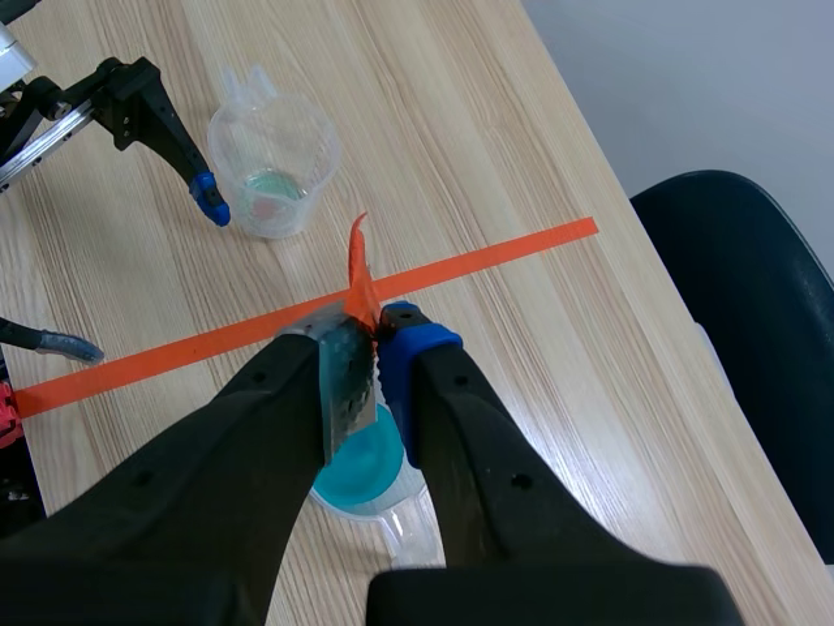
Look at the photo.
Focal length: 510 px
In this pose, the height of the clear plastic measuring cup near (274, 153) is 7.8 centimeters.
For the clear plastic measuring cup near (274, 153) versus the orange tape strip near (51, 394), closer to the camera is the orange tape strip.
